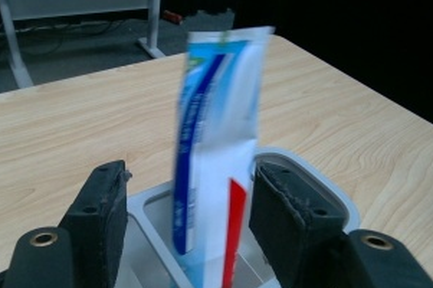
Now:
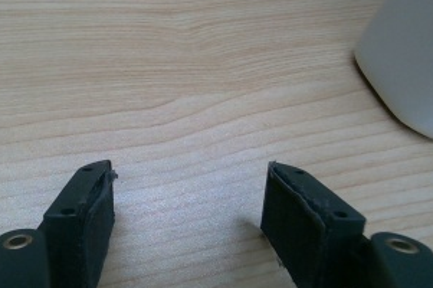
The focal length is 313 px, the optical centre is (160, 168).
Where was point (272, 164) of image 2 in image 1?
on the gripper
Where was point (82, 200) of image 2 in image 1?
on the gripper
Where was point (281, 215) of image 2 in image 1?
on the gripper
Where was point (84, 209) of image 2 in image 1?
on the gripper
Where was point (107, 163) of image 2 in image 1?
on the gripper
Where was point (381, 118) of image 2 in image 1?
out of view
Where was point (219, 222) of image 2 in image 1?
out of view
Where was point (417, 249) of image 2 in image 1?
on the gripper
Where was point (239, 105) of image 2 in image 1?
out of view
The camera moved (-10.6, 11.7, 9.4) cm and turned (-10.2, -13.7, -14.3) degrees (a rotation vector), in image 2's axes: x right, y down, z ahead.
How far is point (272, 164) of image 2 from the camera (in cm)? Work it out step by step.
Match in image 1: it moves with the camera, so can't triangulate
Estimated depth ≈ 9.2 cm
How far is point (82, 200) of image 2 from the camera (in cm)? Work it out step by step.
Match in image 1: it moves with the camera, so can't triangulate
Estimated depth ≈ 7.2 cm
